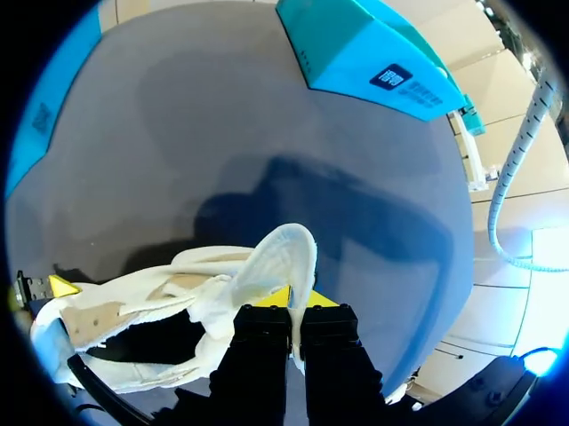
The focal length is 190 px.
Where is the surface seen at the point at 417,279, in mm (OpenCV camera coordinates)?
(220, 111, 278)

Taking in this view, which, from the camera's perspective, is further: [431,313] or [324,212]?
[431,313]

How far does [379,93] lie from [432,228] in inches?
10.90

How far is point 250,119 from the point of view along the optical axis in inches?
6.99

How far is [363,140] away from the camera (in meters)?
0.241

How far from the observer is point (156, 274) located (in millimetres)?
117

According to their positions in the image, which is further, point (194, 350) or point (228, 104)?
point (228, 104)

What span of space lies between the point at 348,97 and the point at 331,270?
25.4cm

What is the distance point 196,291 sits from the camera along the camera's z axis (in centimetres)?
12.5

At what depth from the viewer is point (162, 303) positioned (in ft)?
0.369

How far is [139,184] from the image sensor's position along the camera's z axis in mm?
128

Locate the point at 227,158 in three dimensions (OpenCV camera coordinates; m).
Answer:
(-0.068, -0.058, 0.166)

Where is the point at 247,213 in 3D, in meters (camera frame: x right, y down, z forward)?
(-0.046, -0.005, 0.171)

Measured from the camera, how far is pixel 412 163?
0.965 feet

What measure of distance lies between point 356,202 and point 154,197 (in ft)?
0.733

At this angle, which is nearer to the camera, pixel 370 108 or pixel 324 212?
pixel 324 212

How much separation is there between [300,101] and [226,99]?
9.3 cm

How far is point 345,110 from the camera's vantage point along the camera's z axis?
0.234 meters

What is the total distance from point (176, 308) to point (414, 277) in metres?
0.348

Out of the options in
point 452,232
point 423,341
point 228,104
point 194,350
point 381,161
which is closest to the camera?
point 194,350

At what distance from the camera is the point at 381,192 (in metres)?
0.247

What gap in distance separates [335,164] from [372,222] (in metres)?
0.089

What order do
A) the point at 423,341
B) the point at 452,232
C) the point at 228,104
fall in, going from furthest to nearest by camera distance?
the point at 452,232
the point at 423,341
the point at 228,104
